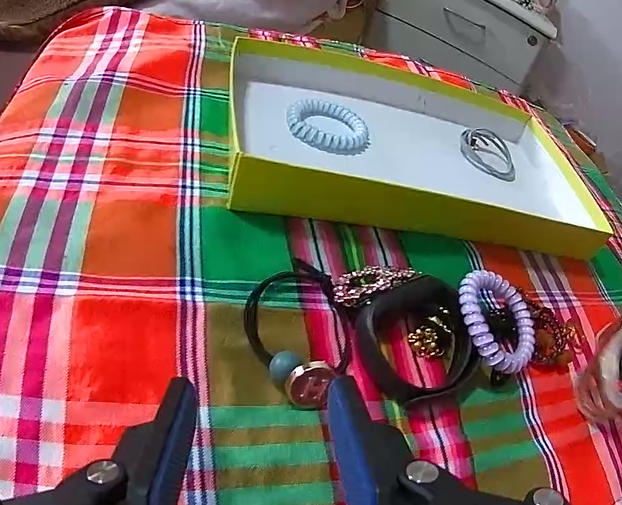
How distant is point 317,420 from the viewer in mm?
155

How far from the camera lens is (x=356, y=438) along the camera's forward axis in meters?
0.090

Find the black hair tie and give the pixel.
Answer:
(290,349)

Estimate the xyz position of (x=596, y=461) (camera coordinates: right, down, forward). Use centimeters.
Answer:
(16.0, 10.8, 17.9)

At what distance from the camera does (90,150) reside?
20.8 cm

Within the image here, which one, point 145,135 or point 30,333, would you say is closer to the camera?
point 30,333

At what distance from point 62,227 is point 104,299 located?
4.6 cm

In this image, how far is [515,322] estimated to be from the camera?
0.205m

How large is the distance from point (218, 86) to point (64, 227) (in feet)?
0.531

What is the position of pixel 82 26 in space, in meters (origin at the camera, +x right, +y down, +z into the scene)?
(-0.187, -0.198, 0.297)

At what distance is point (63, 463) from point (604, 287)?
35.8 centimetres

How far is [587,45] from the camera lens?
3.463 ft

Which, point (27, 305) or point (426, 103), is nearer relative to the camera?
point (27, 305)

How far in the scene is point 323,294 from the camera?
0.195 meters

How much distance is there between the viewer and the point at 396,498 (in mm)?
72

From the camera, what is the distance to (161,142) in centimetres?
22.8

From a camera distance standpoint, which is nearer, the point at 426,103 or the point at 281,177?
the point at 281,177

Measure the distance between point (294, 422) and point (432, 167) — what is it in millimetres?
207
